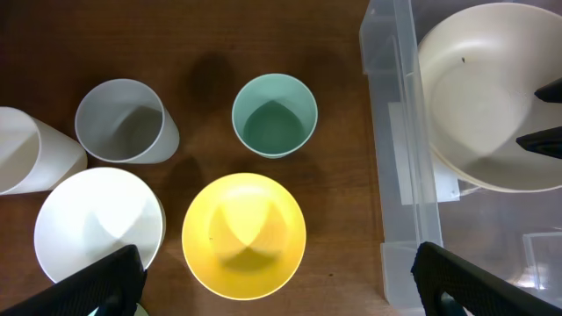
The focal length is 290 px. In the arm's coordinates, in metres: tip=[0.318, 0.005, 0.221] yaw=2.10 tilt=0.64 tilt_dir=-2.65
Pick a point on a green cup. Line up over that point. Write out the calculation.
Green cup: pixel (274, 109)
Spot straight below the gripper: (273, 225)
Gap right in the picture ~ -0.001 m
Gap up in the picture ~ 0.133 m
Picture right, in the arm's axes = (cos(yaw), sin(yaw)) = (cos(2.10), sin(2.10)) = (-0.505, 0.863)
Picture up, in the arm's axes = (-sin(yaw), cos(yaw)) = (-0.863, -0.505)
Move = gap right * picture right + gap up * picture up = -0.001 * (-0.505, 0.863) + 0.133 * (-0.863, -0.505) = (-0.114, -0.068) m
New position = tip + move = (0.318, 0.005) + (-0.114, -0.068) = (0.204, -0.063) m
Length of the move = sqrt((-0.114)**2 + (-0.068)**2) = 0.133 m
Already lined up (within 0.02 m)? 0.133 >= 0.02, so no
